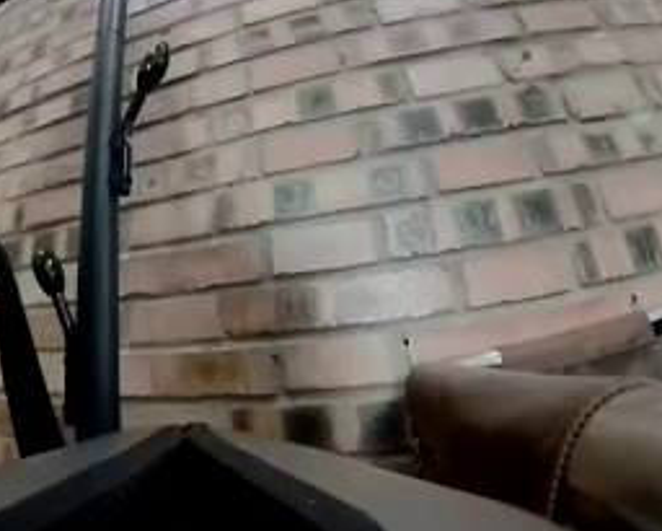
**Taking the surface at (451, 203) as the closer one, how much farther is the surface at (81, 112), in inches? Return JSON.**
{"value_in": 3}

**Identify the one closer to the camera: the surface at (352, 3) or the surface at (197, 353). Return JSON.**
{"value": "surface at (197, 353)"}

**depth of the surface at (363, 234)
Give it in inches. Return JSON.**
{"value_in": 17}

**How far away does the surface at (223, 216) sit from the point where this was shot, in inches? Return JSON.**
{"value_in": 18}

